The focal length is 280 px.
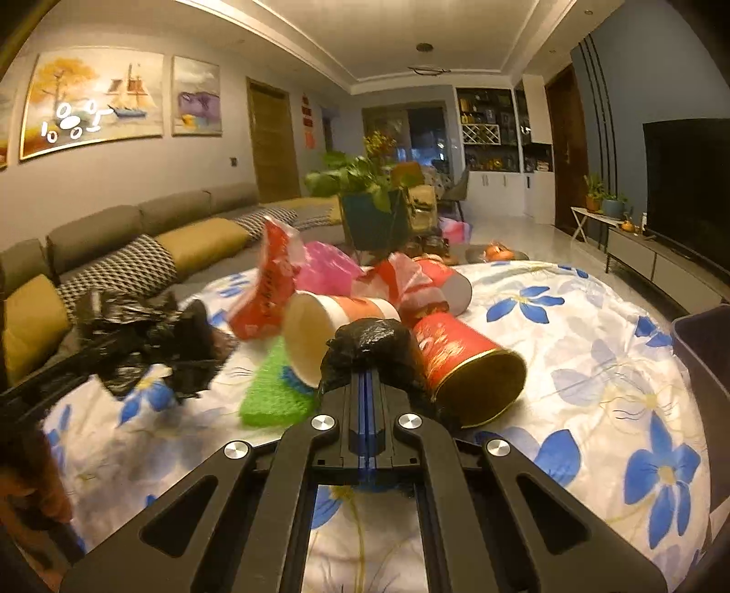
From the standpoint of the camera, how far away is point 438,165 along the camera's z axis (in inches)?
174.54

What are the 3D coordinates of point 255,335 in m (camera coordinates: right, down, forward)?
(-0.127, 0.043, 0.313)

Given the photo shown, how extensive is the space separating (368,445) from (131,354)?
0.193 m

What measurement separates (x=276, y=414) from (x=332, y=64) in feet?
14.853

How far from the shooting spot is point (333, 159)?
0.631 meters

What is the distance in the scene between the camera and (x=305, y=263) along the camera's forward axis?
0.334m

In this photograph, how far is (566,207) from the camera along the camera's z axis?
307.3 centimetres

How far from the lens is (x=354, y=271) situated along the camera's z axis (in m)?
0.372

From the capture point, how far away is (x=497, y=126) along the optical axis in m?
3.766

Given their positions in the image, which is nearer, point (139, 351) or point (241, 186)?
point (139, 351)

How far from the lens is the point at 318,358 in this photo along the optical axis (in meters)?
0.201

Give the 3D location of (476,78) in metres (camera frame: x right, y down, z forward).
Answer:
(1.925, -3.776, 3.442)

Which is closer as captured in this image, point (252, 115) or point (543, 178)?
point (252, 115)

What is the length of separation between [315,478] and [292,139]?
13.007ft

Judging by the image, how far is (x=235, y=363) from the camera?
0.278 m

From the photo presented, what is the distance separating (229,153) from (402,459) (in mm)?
2852

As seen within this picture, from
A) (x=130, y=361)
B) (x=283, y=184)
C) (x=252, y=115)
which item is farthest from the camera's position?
(x=283, y=184)

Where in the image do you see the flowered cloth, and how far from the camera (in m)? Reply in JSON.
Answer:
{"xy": [593, 365], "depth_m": 0.170}
